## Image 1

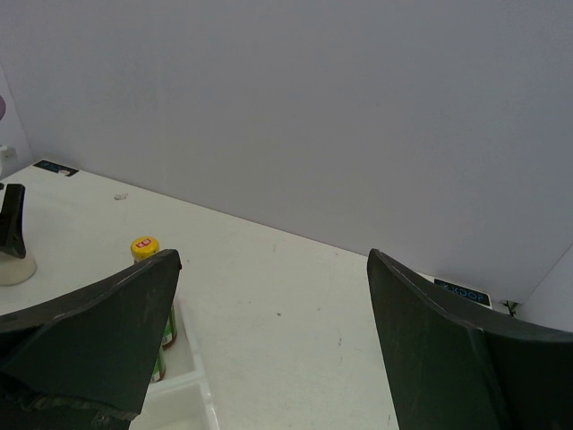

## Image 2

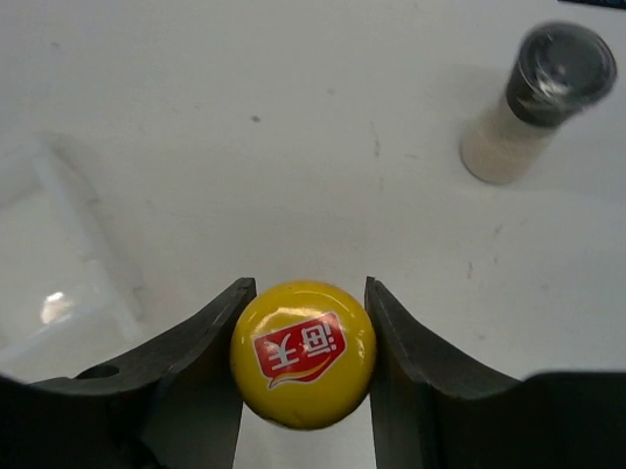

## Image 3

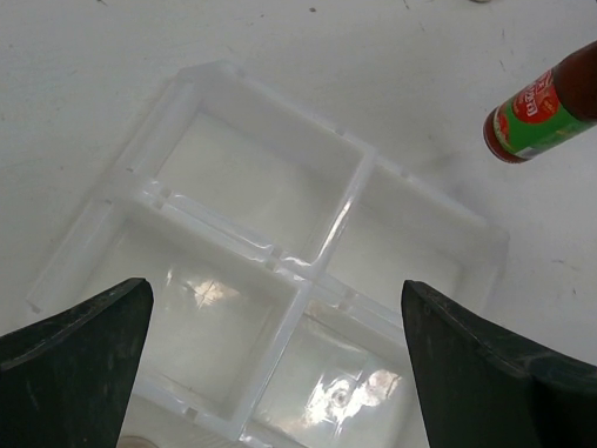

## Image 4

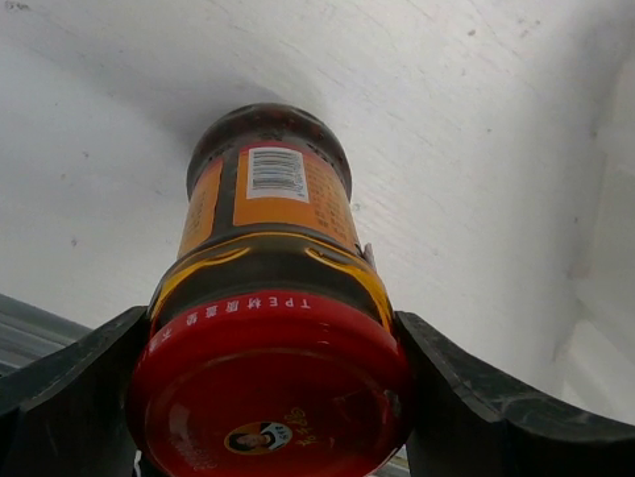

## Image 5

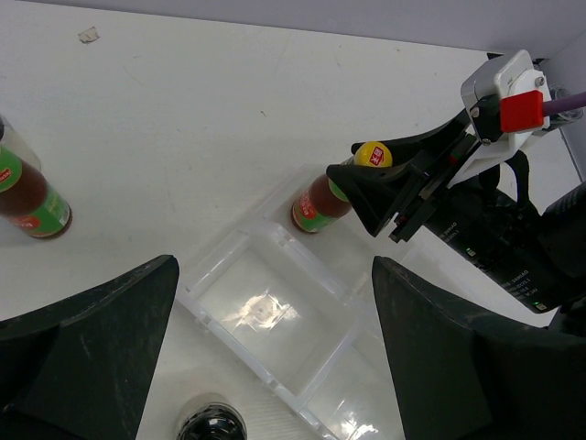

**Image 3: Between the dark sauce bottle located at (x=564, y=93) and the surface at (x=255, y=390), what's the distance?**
approx. 293 millimeters

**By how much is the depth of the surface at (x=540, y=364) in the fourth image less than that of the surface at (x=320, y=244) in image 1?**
427 millimeters

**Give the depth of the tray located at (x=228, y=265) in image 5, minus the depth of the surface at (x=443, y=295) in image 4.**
135 millimeters

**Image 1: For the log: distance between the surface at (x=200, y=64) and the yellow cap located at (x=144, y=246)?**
approx. 379 millimeters

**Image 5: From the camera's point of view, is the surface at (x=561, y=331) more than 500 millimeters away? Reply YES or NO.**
NO

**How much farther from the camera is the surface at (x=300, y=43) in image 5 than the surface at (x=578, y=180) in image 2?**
198 millimeters

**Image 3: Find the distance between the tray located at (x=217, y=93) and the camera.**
approx. 391 millimeters

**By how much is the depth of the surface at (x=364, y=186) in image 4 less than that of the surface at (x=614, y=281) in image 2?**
113 millimeters

